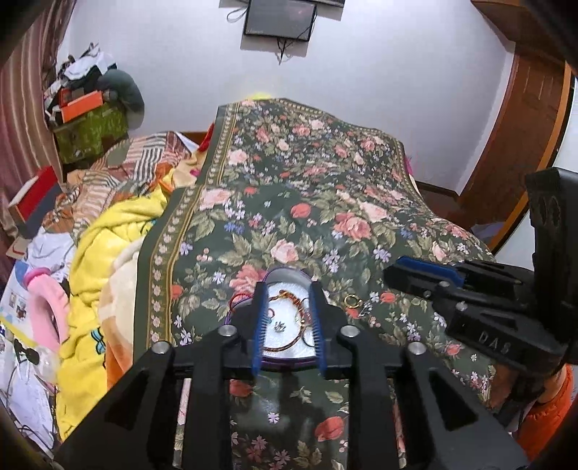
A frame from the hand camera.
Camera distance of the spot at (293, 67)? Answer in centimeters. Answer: 113.6 cm or so.
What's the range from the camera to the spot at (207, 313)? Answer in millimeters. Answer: I'd say 203 mm.
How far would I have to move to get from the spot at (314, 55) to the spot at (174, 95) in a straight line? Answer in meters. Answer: About 0.962 m apart.
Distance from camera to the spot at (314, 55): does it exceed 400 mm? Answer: Yes.
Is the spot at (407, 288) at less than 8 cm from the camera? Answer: No.
